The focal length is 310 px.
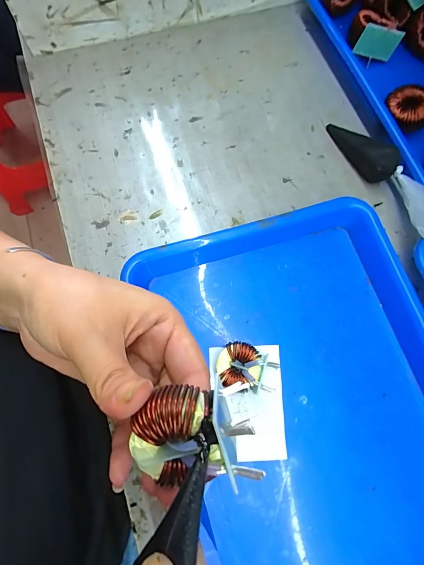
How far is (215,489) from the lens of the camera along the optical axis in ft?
0.83

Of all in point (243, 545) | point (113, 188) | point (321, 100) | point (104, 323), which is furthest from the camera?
point (321, 100)

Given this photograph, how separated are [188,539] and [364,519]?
226 millimetres

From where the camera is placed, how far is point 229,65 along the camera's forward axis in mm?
377

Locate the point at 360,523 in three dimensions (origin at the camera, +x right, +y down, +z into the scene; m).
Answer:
(0.121, 0.196, 0.250)

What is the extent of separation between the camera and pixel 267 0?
0.40m

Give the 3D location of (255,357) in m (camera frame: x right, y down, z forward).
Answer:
(0.037, 0.064, 0.260)

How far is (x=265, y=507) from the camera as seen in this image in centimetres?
25.0

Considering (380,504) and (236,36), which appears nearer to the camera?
(380,504)

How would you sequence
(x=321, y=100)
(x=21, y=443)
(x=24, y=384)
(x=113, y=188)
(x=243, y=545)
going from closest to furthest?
(x=21, y=443) < (x=24, y=384) < (x=243, y=545) < (x=113, y=188) < (x=321, y=100)

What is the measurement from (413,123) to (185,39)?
0.29 meters

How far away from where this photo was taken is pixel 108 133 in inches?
13.60

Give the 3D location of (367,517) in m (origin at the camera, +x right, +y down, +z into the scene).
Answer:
(0.127, 0.192, 0.251)

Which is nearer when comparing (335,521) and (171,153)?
(335,521)

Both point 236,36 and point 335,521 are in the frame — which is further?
point 236,36

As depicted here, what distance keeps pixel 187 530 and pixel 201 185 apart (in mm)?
296

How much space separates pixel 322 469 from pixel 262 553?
0.260ft

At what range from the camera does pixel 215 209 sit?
325mm

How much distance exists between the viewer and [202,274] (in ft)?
0.98

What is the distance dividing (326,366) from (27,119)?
1.42 metres

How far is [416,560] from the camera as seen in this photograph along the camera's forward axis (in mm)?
237

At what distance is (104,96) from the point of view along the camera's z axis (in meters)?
0.36
